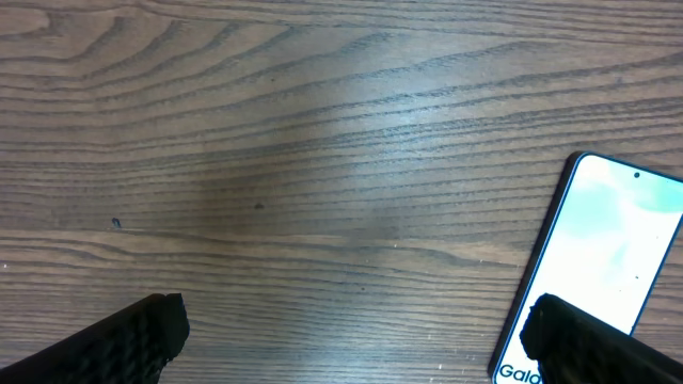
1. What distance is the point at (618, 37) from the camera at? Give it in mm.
198 mm
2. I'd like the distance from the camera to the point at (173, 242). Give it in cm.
20.5 cm
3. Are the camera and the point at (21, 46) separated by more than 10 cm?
Yes
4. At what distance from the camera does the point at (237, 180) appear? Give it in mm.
201 mm
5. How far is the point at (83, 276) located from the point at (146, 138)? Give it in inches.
3.7 in
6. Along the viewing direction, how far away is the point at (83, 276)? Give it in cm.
20.6 cm
